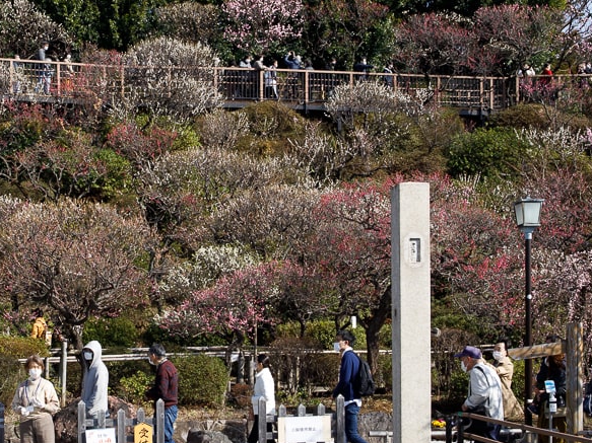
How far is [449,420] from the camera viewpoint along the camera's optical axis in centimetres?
1279

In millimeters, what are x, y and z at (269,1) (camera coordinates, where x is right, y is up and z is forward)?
(-898, 7595, 40417)

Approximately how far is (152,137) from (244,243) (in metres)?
6.90

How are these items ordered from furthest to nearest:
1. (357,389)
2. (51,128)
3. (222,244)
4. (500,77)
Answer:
(500,77), (51,128), (222,244), (357,389)

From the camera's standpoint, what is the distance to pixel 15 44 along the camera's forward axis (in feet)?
124

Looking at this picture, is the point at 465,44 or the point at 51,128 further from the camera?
the point at 465,44

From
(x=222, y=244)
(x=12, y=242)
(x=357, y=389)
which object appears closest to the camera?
(x=357, y=389)

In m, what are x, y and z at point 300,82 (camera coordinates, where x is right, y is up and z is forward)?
(0.13, 4.31, 36.57)

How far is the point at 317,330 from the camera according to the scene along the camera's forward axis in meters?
24.6

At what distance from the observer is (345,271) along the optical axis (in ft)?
73.1

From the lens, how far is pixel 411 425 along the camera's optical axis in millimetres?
12438

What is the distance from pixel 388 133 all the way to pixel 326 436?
20.6m

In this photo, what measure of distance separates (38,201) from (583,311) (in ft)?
44.7

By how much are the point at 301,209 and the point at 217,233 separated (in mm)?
1973

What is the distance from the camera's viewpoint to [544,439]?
1662 centimetres

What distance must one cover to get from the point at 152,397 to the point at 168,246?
12.0 meters

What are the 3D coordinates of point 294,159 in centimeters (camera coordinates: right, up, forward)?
(-3, 160, 3059)

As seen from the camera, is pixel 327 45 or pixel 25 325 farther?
pixel 327 45

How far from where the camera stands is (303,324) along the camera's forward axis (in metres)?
22.7

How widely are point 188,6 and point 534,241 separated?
18.7m

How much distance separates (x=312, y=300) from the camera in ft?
72.3

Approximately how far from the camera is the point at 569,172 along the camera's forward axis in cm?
3003

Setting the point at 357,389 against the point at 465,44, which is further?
the point at 465,44
